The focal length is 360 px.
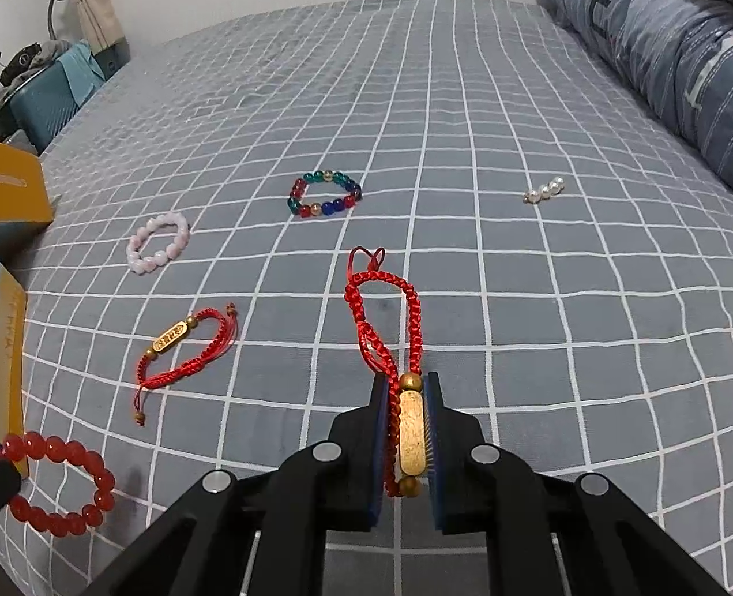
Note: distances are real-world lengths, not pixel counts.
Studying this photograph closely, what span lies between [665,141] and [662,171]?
0.424 feet

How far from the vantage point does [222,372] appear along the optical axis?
0.203 metres

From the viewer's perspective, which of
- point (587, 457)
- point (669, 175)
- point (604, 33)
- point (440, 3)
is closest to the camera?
point (587, 457)

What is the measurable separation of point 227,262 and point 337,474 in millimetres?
222

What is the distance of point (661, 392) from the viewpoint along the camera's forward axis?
0.503 ft

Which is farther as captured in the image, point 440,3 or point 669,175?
point 440,3

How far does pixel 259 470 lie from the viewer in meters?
0.168

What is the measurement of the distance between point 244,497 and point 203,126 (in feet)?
1.795

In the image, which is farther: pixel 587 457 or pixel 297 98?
pixel 297 98

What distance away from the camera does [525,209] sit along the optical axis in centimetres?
25.9

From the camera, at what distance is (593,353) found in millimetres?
178

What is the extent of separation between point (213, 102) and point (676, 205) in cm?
69.1

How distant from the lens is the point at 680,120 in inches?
12.72

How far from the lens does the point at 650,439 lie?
0.140 m

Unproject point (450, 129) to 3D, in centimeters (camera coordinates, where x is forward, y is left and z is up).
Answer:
(35.8, -8.9, 18.9)

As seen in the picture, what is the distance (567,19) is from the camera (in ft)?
1.876

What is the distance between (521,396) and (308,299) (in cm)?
14.2

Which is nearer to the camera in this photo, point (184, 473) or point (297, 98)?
point (184, 473)

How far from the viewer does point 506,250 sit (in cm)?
23.4

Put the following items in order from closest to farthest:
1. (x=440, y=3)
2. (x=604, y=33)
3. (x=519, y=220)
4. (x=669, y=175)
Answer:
(x=519, y=220)
(x=669, y=175)
(x=604, y=33)
(x=440, y=3)

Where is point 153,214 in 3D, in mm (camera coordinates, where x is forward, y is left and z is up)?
(328, 234, 88)

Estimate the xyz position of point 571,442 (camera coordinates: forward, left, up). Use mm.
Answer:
(153, -105, -77)

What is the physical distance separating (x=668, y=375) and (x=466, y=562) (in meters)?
0.164
